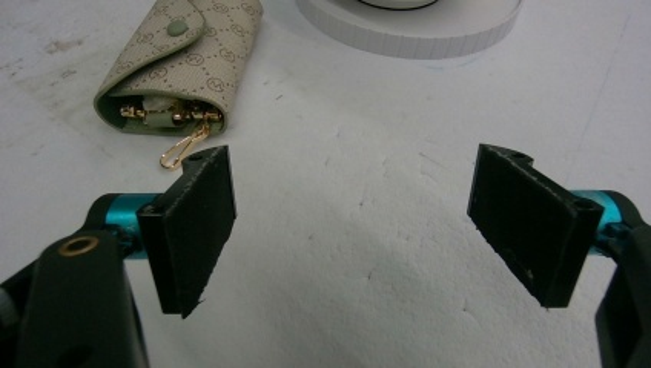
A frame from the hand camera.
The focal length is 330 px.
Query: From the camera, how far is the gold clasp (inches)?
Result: 6.4 inches.
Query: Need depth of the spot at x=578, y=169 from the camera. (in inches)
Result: 6.5 inches.
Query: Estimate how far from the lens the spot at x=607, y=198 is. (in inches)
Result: 3.2 inches.
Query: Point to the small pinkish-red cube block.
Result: No small pinkish-red cube block visible.
